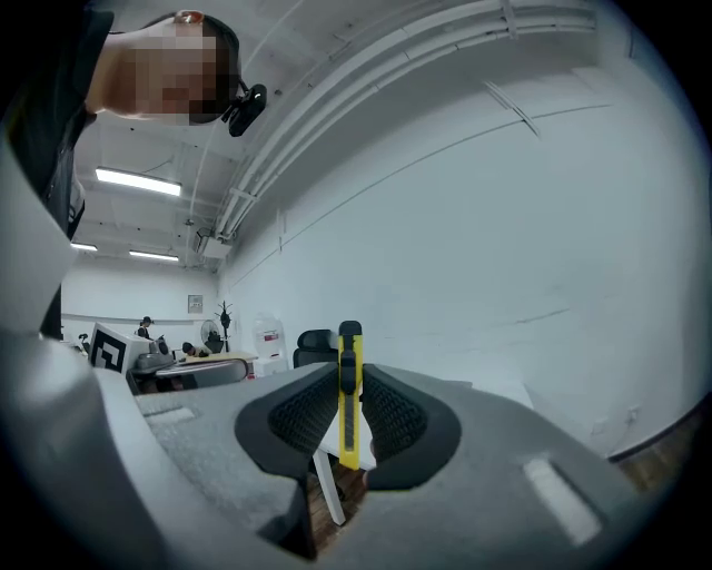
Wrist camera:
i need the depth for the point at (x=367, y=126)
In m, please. 1.240 m
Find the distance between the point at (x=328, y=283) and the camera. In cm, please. 135.2 cm
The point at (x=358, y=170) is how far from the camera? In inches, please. 49.5 in
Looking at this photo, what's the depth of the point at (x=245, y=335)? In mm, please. 2428 mm
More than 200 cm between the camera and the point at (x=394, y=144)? No
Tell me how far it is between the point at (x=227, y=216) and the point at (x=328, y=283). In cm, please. 183.6 cm
